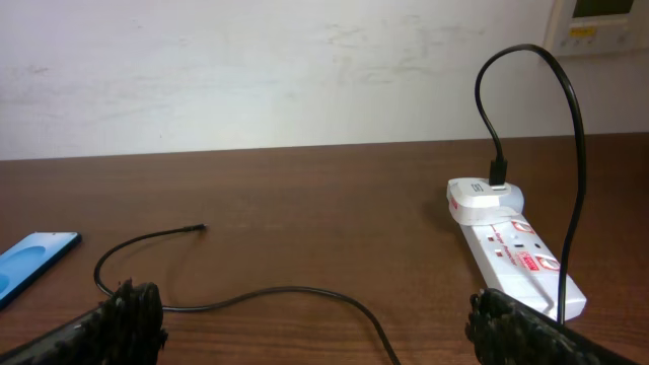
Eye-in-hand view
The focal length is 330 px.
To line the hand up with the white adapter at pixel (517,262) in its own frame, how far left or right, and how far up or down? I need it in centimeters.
17.9 right, 12.1 down
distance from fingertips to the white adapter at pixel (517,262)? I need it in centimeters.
27.6
